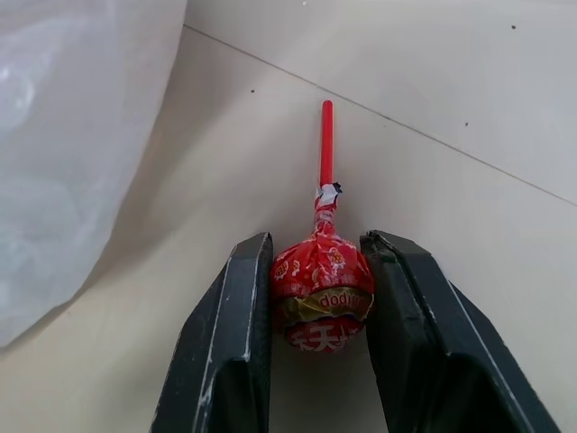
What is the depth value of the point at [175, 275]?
The camera is 10 centimeters from the point at [175, 275].
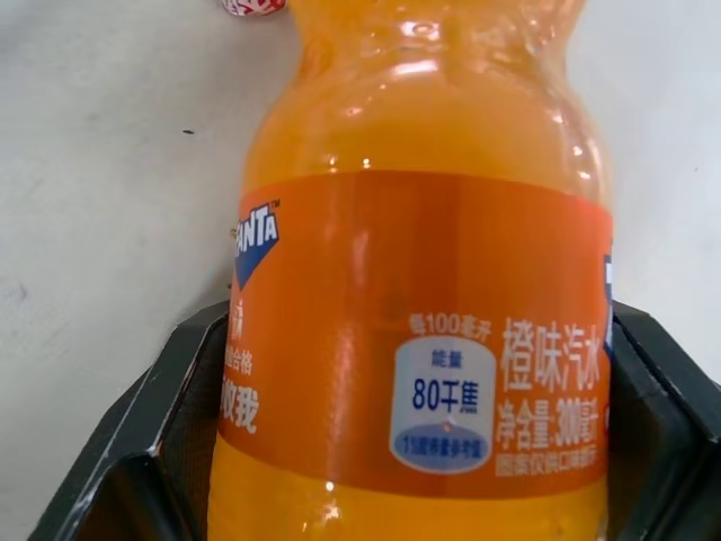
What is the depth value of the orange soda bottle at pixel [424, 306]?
The camera is 6 centimeters from the orange soda bottle at pixel [424, 306].
